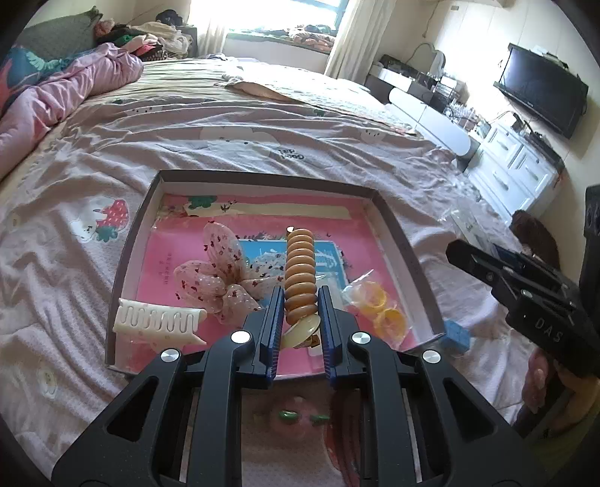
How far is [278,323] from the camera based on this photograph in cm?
8.9

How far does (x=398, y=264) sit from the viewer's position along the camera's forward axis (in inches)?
10.66

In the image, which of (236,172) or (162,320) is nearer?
(162,320)

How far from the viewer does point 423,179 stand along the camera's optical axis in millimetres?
490

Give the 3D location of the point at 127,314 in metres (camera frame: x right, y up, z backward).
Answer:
(-0.124, -0.054, -0.127)

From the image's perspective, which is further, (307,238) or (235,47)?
(235,47)

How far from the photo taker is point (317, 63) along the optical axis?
2101 mm

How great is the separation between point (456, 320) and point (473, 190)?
0.532m

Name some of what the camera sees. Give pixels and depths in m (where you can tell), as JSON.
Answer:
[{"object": "small blue block", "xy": [455, 333], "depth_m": 0.205}, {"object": "polka-dot bow", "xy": [217, 277], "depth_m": 0.180}, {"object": "red comb", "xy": [338, 442]}, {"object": "ribbed amber hair clip", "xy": [300, 277], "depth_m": 0.121}, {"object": "blue card", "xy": [332, 254], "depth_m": 0.263}, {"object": "pink quilt", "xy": [56, 97]}]

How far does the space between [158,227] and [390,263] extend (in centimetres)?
28.5

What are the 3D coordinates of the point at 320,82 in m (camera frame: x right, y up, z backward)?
(0.117, 0.872, -1.071)

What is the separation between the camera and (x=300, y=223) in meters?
0.286

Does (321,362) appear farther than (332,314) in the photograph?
Yes

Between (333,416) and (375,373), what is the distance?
0.459 ft

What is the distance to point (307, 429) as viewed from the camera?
121 millimetres

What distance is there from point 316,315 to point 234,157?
1.054 ft

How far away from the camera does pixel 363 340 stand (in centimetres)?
7.4

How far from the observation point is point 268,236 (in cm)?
25.9
